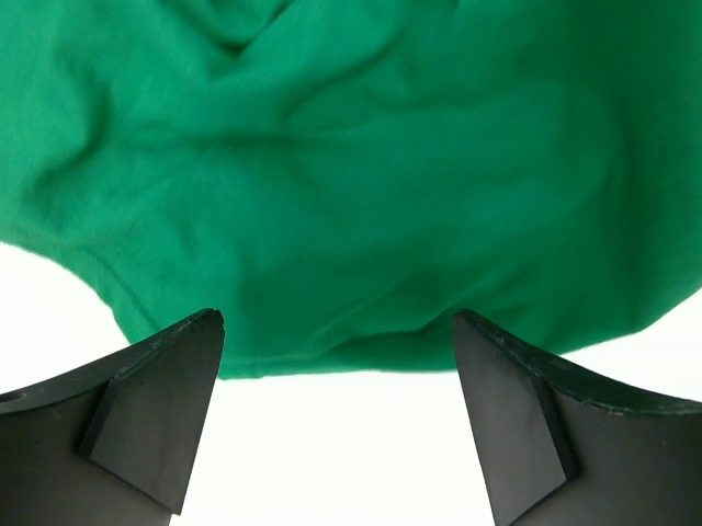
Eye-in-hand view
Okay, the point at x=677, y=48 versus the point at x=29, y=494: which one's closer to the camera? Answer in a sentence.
Weighing the point at x=677, y=48 against the point at x=29, y=494 for camera distance, the nearer is the point at x=29, y=494.

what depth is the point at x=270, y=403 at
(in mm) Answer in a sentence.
The point at x=270, y=403 has a depth from the camera of 203 mm.

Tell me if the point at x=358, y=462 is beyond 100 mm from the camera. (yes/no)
Yes

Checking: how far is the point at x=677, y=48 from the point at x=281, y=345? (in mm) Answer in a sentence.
The actual distance between the point at x=677, y=48 and the point at x=281, y=345 is close to 172 mm.

